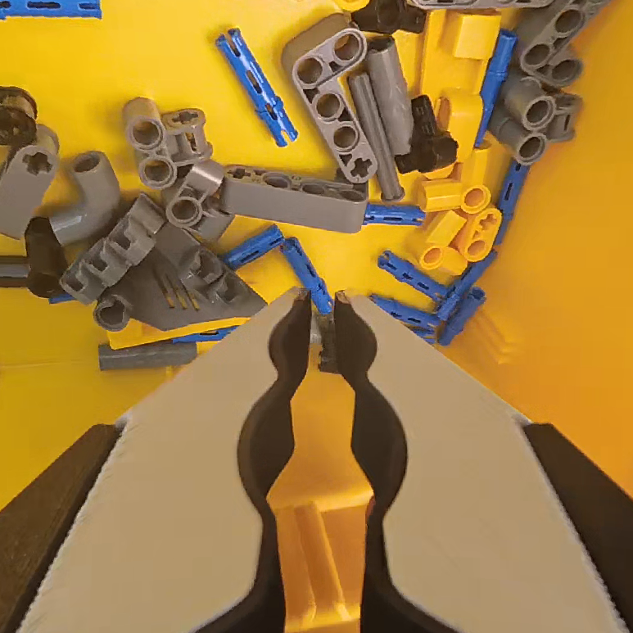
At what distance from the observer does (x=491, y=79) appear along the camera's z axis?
14.0 cm

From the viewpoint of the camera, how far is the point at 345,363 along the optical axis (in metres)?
0.127

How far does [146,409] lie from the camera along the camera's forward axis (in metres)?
0.097

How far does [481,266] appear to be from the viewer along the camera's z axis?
0.176 meters

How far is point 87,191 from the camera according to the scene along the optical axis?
0.133 metres

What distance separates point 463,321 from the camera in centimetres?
18.3

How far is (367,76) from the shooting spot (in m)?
0.134
